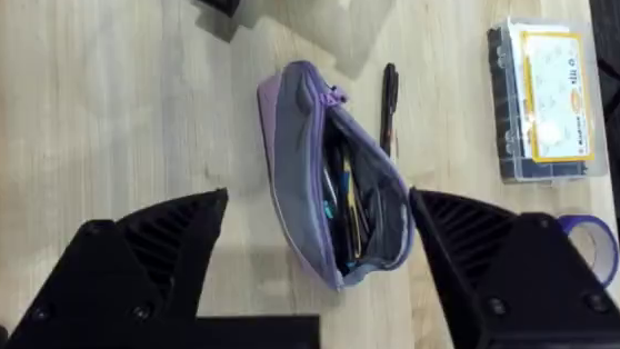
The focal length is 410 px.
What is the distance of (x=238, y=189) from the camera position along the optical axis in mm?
411

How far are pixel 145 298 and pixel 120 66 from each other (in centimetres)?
33.9

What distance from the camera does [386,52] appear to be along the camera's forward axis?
0.465 metres

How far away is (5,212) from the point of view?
1.174ft

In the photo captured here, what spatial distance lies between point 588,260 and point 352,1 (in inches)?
17.35

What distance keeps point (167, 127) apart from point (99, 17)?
0.122 meters

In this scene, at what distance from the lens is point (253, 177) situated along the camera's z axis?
41.6cm

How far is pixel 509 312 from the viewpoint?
0.106m

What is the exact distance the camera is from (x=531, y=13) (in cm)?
52.5

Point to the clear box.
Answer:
(506,113)

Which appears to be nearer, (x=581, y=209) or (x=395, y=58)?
(x=395, y=58)

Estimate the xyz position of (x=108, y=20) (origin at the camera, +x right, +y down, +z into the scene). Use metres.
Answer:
(-0.194, -0.148, 0.389)

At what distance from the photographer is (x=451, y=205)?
157mm

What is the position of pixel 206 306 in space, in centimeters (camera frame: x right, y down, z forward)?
(-10.0, 12.7, 39.7)

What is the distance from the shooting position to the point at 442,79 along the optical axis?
1.583ft

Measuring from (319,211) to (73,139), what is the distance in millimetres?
235

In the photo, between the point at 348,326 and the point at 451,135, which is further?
the point at 451,135

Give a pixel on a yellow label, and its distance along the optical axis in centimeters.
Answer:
[556,91], 48.0 centimeters

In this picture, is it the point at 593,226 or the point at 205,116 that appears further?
the point at 593,226
